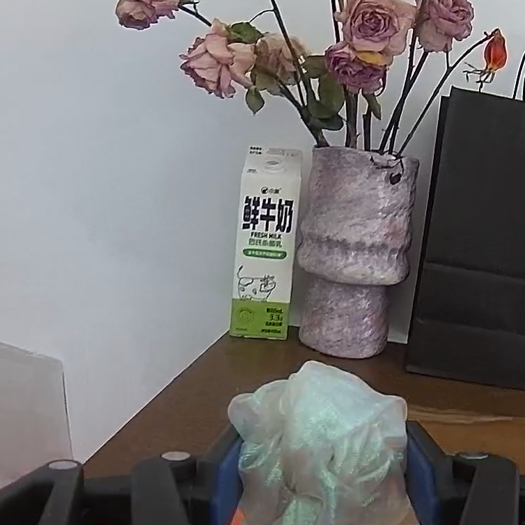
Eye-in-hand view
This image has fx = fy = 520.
Is the milk carton @ x=270, y=177 small enough across to fit a 2 inches opening? True or false? False
How long is the milk carton @ x=270, y=177 in actual size? No need to be exact. Reply in plain English. It measures roughly 9 inches.
How far does the camera sit from the milk carton @ x=270, y=177? No need to be exact. Reply in plain English. That's 24 inches.
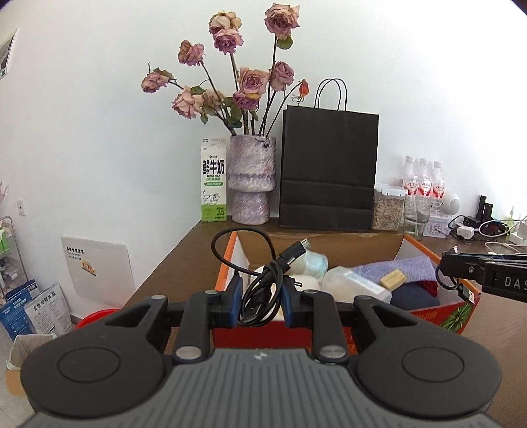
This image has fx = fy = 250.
How far does the camera sit from the black paper bag @ x=328, y=147? No need to be exact. Reply in plain English. That's 25 inches.
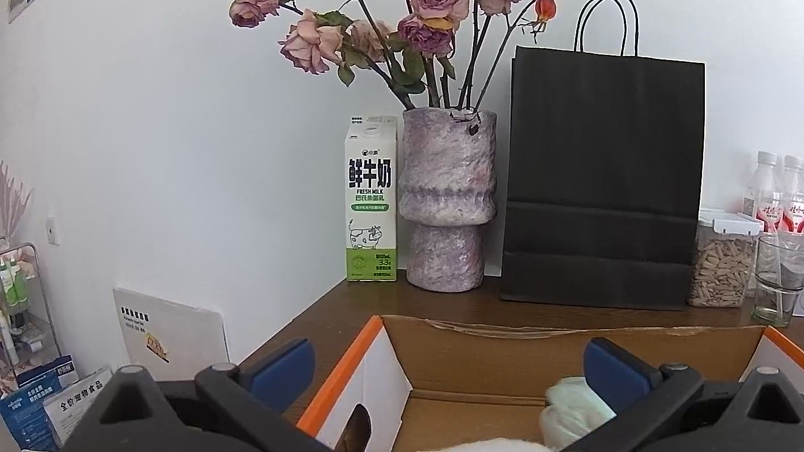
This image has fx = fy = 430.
How far does the camera sit from the box @ x=413, y=386? No need to be exact. Reply in plain English. That's 13 inches.
